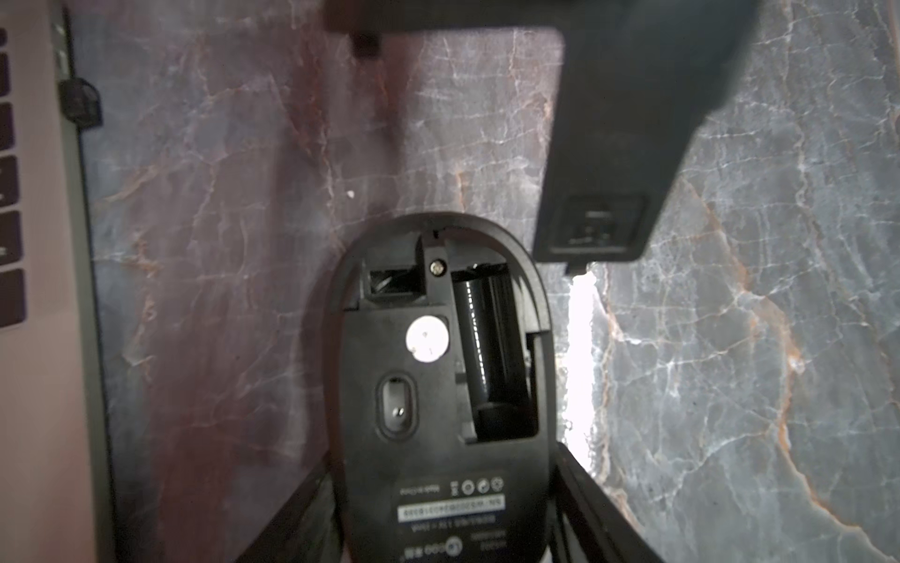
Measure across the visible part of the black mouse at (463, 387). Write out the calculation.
Actual size ≈ 5.6 cm
Endpoints: (324, 387), (555, 387)
Size in pixels = 555 - 324 = 231 px
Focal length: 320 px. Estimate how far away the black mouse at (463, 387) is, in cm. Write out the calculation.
Distance from the camera = focal length * actual size / size in pixels = 320 * 5.6 / 231 = 7.8 cm
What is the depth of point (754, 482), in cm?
10.7
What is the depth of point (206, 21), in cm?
12.5
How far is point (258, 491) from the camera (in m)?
0.101
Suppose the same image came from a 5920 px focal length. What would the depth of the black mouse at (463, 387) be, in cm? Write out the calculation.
Distance from the camera = focal length * actual size / size in pixels = 5920 * 5.6 / 231 = 143.5 cm
